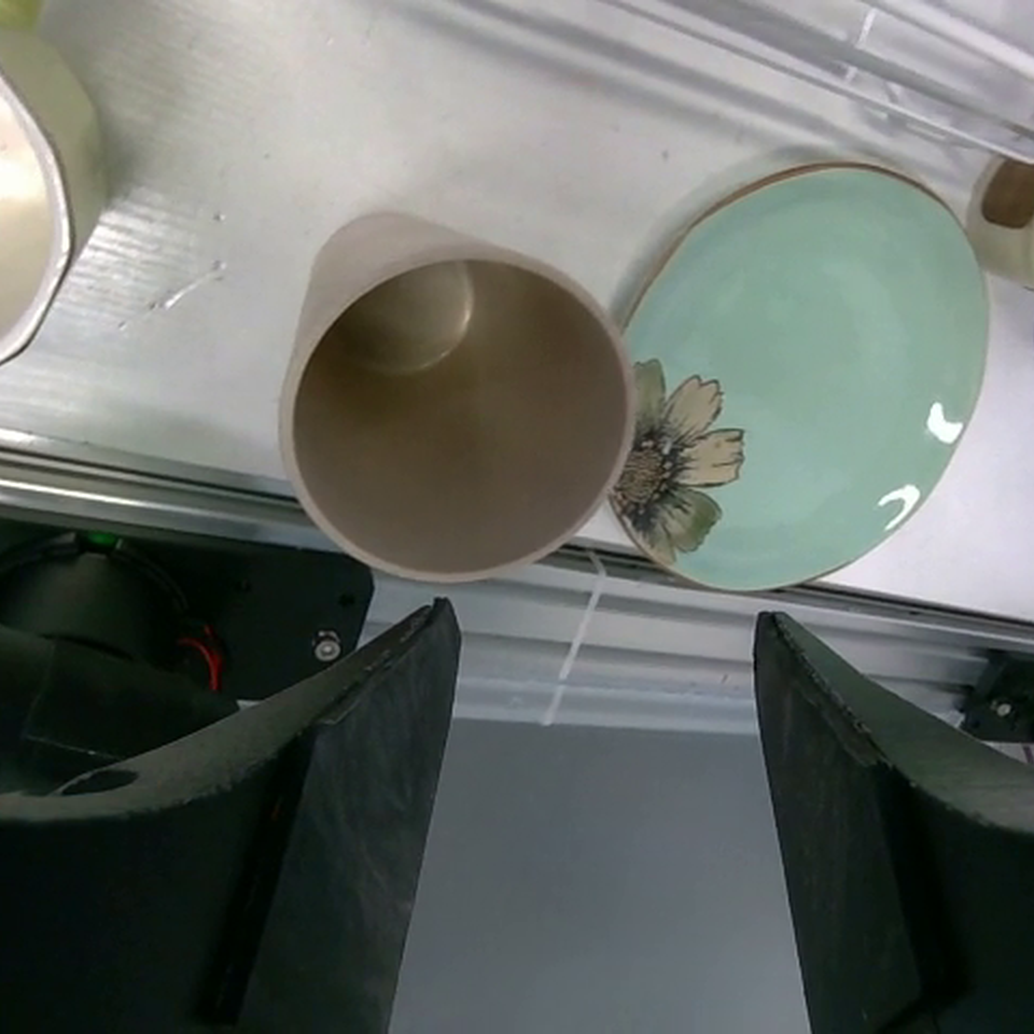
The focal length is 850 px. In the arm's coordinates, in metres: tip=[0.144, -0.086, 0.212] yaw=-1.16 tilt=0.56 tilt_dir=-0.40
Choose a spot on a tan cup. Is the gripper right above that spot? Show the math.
Tan cup: pixel (459, 408)
Spot straight below the gripper: (401, 325)
Gap right in the picture ≈ 0.011 m
Gap up in the picture ≈ -0.021 m
Picture right, in the arm's axes = (cos(yaw), sin(yaw)) = (cos(-1.16), sin(-1.16)) = (0.399, -0.917)
Picture up, in the arm's axes = (-sin(yaw), cos(yaw)) = (0.917, 0.399)
Move = gap right × picture right + gap up × picture up = 0.011 × (0.399, -0.917) + (-0.021) × (0.917, 0.399) = (-0.015, -0.018) m
Goal = tip + move = (0.144, -0.086) + (-0.015, -0.018) = (0.129, -0.104) m
Length of the move = √((-0.015)² + (-0.018)²) = 0.023 m
Lined up (within 0.02 m)? 0.023 ≥ 0.02, so no
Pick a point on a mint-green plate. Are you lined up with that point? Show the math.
Mint-green plate: pixel (808, 328)
Spot straight below the gripper: (401, 325)
Gap right in the picture ≈ 0.174 m
Gap up in the picture ≈ -0.019 m
Picture right, in the arm's axes = (cos(yaw), sin(yaw)) = (cos(-1.16), sin(-1.16)) = (0.399, -0.917)
Picture up, in the arm's axes = (-sin(yaw), cos(yaw)) = (0.917, 0.399)
Move = gap right × picture right + gap up × picture up = 0.174 × (0.399, -0.917) + (-0.019) × (0.917, 0.399) = (0.052, -0.167) m
Goal = tip + move = (0.144, -0.086) + (0.052, -0.167) = (0.196, -0.253) m
Length of the move = √(0.052² + (-0.167)²) = 0.175 m
Lined up (within 0.02 m)? 0.175 ≥ 0.02, so no
